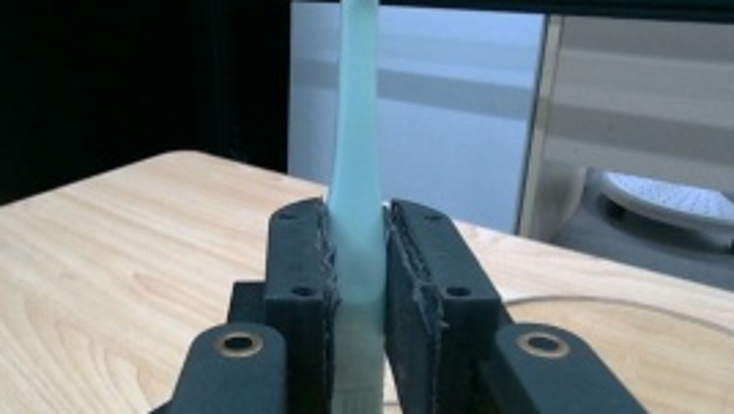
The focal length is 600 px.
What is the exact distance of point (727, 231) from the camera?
70.68 inches

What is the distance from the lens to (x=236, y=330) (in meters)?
0.072

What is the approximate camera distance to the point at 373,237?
101mm

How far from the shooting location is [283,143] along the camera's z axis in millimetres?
1715

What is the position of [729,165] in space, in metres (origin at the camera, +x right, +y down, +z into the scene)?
(0.738, -0.084, 1.301)

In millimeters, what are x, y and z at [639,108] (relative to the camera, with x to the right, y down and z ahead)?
(580, -211, 1346)

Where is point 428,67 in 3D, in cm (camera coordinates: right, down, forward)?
(15.0, -34.9, 152.0)

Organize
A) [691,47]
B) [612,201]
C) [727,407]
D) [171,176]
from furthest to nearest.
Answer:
[612,201] → [691,47] → [171,176] → [727,407]

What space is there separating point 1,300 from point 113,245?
3.08 inches

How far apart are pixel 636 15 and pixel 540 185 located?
23.72 inches

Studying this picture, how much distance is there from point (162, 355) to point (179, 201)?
0.193m

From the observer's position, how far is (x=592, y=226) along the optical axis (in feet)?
6.370

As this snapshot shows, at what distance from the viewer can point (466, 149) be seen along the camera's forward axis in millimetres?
1540

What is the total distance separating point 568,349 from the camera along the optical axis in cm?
7.3

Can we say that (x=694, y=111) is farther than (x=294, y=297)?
Yes

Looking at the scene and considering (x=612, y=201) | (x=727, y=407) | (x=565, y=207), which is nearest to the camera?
(x=727, y=407)

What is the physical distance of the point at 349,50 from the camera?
97 mm

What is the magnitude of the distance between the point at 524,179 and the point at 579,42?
33.5 cm

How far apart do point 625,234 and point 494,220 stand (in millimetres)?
562

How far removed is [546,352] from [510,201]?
149.5cm

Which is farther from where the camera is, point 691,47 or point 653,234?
point 653,234

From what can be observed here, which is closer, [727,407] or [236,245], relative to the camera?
[727,407]

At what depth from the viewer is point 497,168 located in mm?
1517
